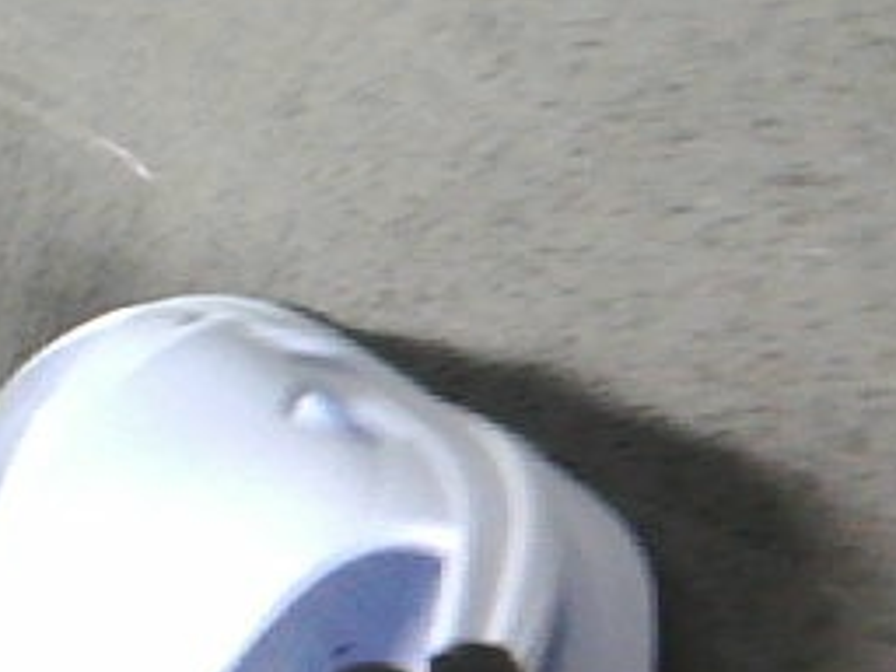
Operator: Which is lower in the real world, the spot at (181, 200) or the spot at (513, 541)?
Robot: the spot at (181, 200)
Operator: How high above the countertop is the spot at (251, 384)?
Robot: 3.2 inches
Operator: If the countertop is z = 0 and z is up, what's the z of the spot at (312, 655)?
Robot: 3.0 inches
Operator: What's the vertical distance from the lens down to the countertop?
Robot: 9.4 inches
